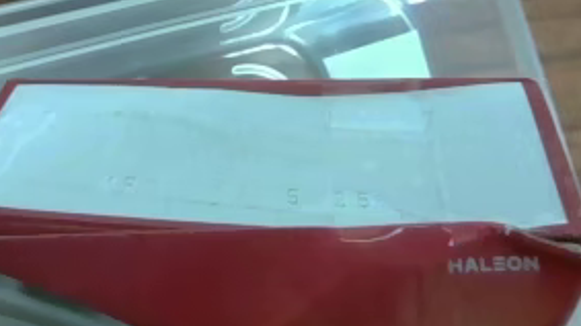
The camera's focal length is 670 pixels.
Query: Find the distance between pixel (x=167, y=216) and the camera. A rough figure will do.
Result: ~7 cm
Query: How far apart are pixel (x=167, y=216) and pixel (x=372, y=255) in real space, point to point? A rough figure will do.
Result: ~2 cm
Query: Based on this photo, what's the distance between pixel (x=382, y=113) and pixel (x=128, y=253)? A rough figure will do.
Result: ~3 cm
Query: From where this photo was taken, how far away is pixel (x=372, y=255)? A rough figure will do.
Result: ~6 cm
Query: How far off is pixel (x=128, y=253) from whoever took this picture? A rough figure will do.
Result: ~6 cm
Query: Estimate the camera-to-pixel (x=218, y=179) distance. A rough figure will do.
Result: ~7 cm
